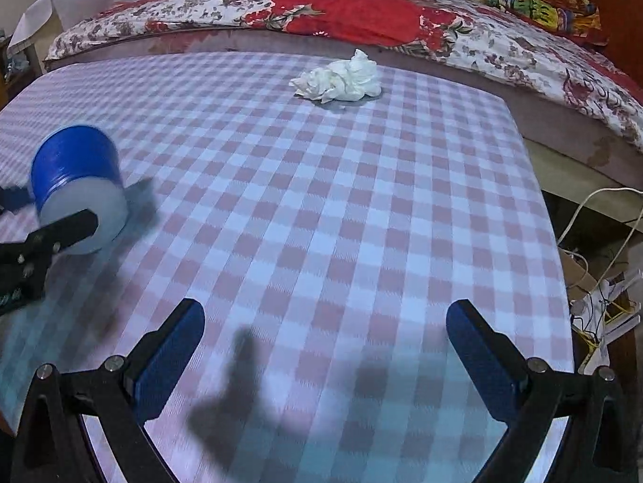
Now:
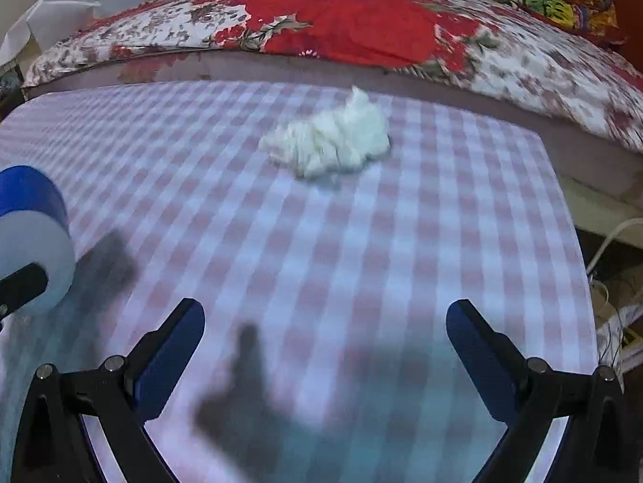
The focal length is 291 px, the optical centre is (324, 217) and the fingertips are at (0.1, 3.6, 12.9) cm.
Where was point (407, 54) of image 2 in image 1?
[398, 37]
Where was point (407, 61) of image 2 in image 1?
[398, 42]
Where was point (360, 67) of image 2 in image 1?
[360, 45]
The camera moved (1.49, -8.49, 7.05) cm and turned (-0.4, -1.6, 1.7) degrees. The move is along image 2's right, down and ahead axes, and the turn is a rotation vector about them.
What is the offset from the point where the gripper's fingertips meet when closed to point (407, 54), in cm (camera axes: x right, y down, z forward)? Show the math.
In image 1: (398, 37)
Lens distortion: too large to triangulate
Depth: about 26.8 cm
Right of the camera: about 8.9 cm
Down from the camera: about -17.5 cm
Offset = (right, down, depth) - fingertips = (8.9, -17.5, 26.8) - (0.1, 3.6, 12.9) = (8.8, -21.1, 13.9) cm
Is that point where the fingertips would close? no
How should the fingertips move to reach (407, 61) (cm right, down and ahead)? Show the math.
In image 1: (398, 42)
Lens distortion: too large to triangulate
Depth: about 27.3 cm
Right of the camera: about 9.0 cm
Down from the camera: about -16.9 cm
Offset = (right, down, depth) - fingertips = (9.0, -16.9, 27.3) - (0.1, 3.6, 12.9) = (8.9, -20.5, 14.4) cm
Is that point where the fingertips would close? no
